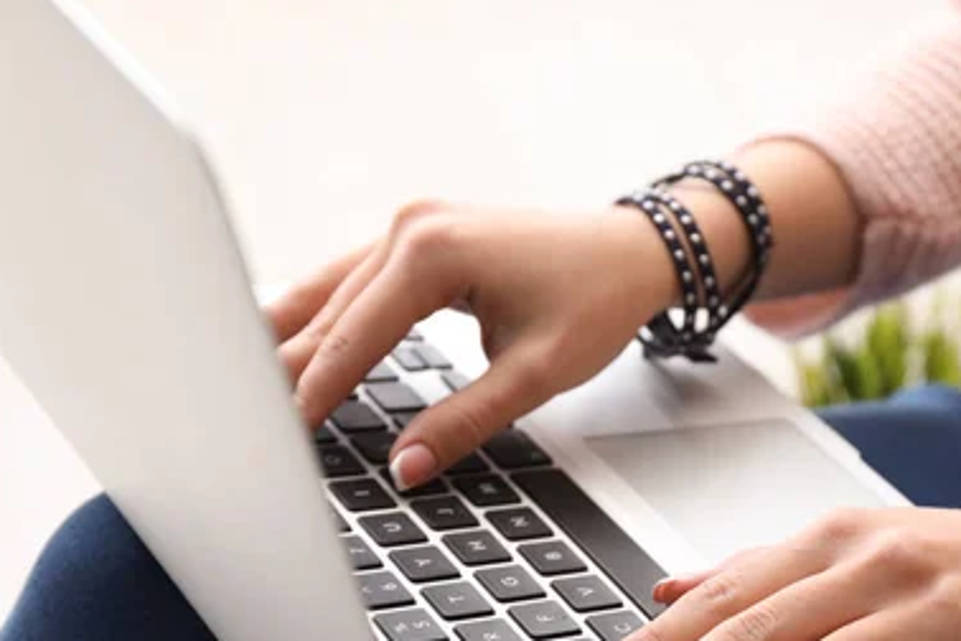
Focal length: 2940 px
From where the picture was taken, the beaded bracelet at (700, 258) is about 104.5 centimetres away.
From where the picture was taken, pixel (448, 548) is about 90.9 centimetres away.
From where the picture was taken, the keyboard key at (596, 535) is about 93.3 centimetres away.
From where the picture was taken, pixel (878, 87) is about 114.5 centimetres away.
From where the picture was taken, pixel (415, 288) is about 96.7 centimetres away.
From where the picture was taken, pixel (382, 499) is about 93.5 centimetres away.
